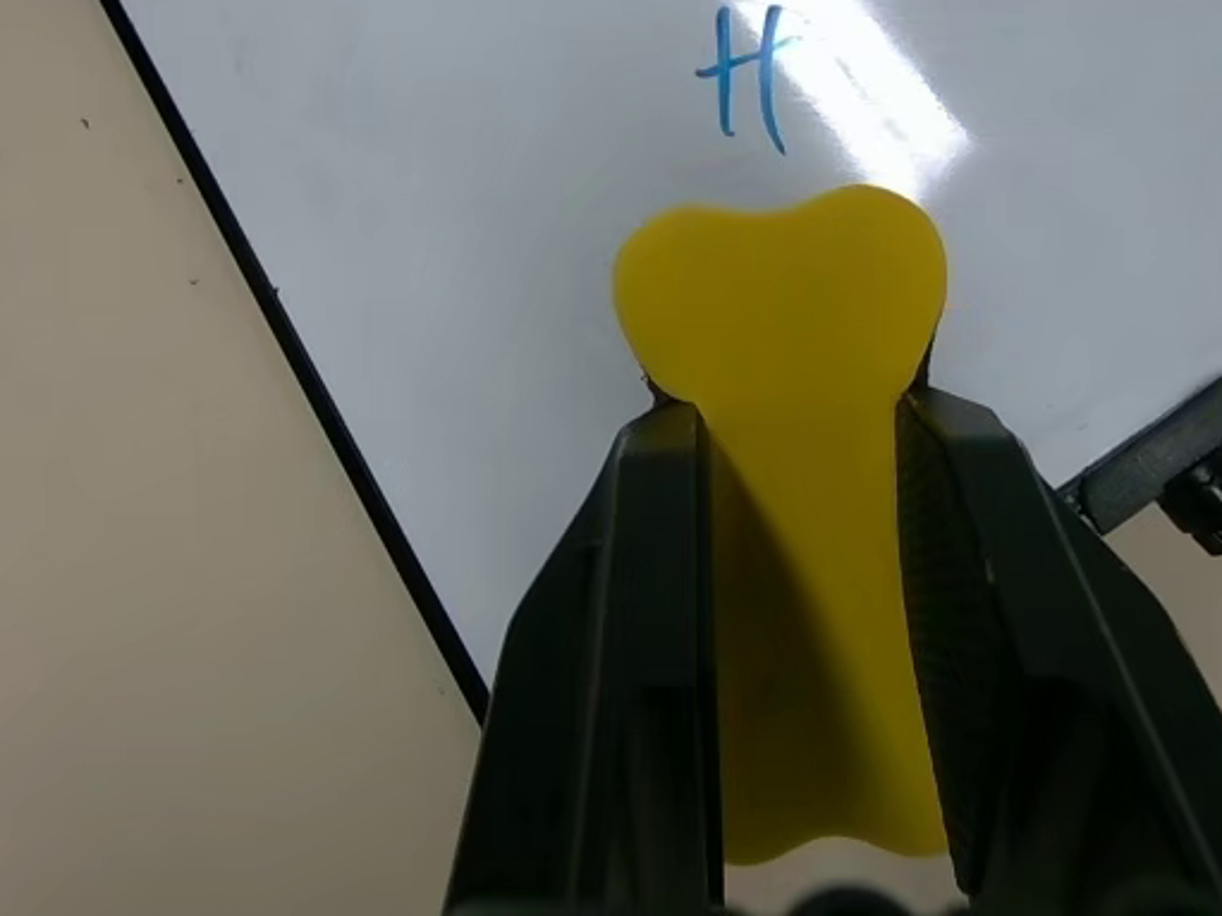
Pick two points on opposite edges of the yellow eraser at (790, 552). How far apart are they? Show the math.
Physical size ~ 6.3 cm
Edges: (776, 210), (803, 843)
Size in pixels = sqrt((803 - 776)**2 + (843 - 210)**2) = 634 px
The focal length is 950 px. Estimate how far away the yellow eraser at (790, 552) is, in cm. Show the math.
Distance from the camera = focal length * physical size / size in pixels = 950 * 6.3 / 634 = 9.4 cm
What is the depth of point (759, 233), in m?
0.097
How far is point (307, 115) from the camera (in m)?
0.187
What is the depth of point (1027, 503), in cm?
7.3
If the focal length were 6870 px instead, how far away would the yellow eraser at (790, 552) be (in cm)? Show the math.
Distance from the camera = focal length * physical size / size in pixels = 6870 * 6.3 / 634 = 68.3 cm
